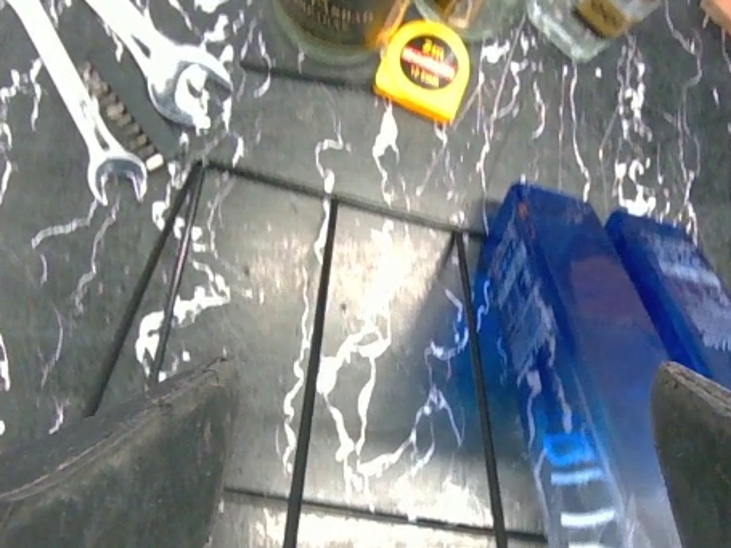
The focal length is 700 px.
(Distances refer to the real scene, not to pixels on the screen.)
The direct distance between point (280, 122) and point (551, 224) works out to eighteen centimetres.
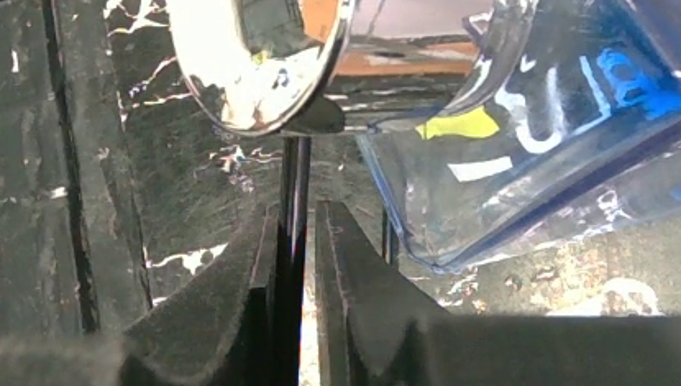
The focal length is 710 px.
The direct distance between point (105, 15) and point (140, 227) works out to eleven centimetres.
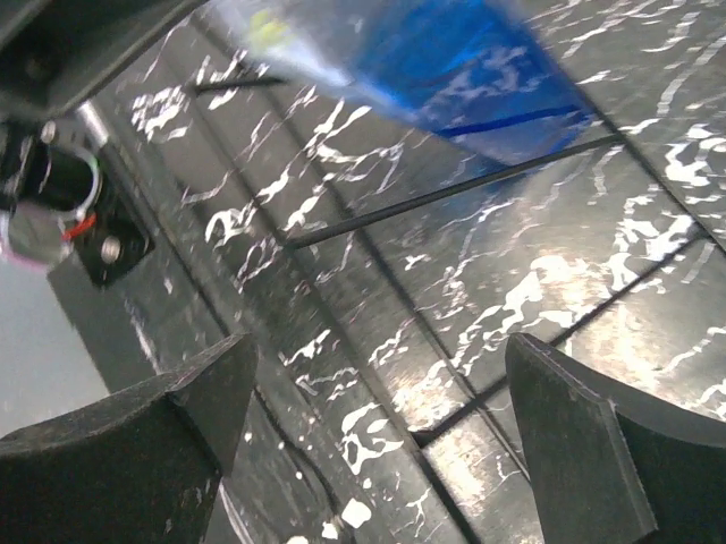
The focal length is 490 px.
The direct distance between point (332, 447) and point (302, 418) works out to three centimetres.
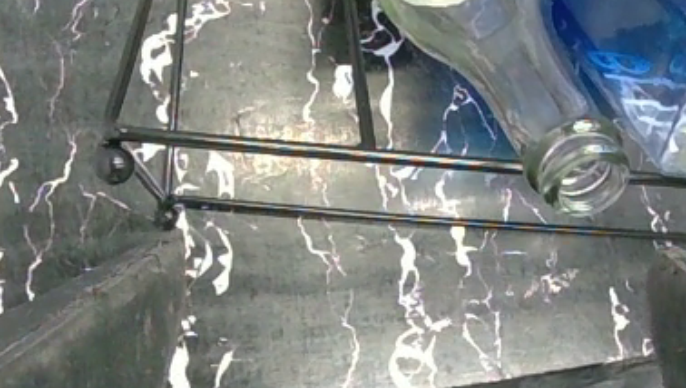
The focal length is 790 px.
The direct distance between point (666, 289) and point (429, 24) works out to twenty centimetres.
